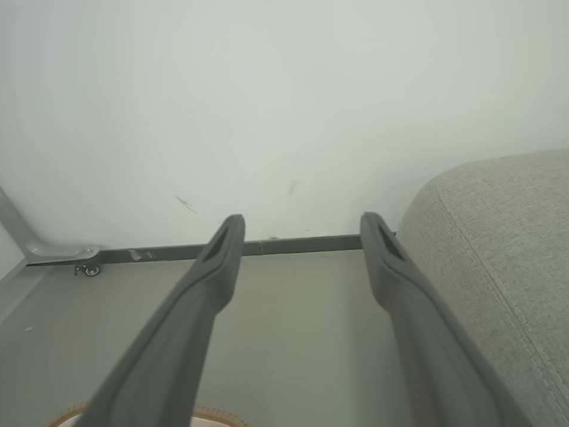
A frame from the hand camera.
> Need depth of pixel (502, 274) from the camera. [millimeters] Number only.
225
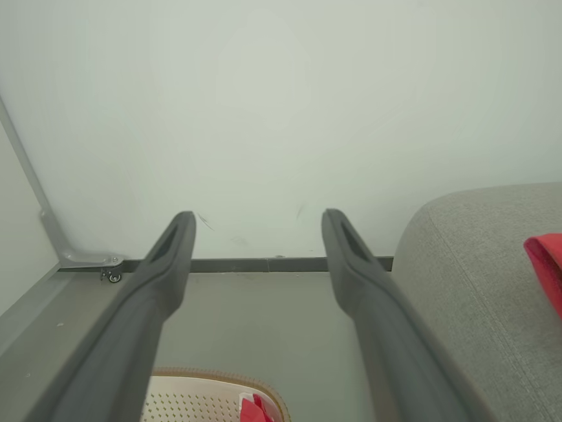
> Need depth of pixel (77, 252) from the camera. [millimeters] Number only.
963
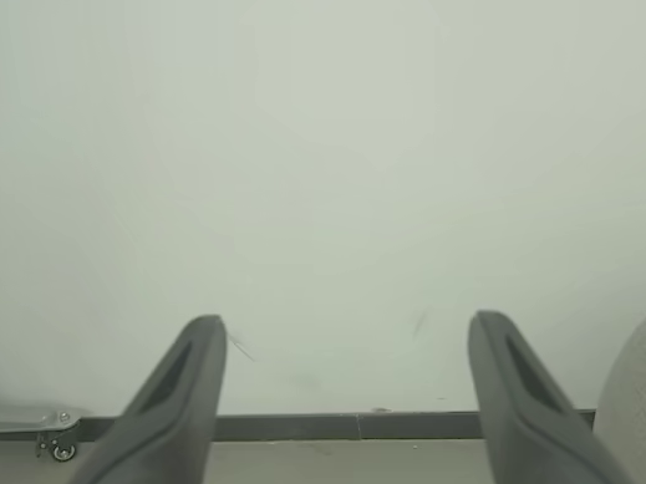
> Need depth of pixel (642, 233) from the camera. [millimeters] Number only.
735
